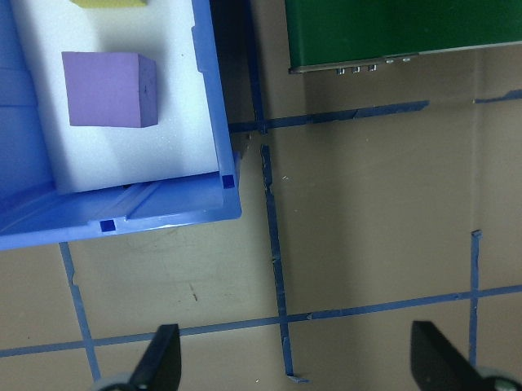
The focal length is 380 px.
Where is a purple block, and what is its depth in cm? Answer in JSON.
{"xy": [111, 85], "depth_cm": 30.5}
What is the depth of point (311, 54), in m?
0.33
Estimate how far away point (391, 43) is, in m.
0.33
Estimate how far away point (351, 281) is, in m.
0.46
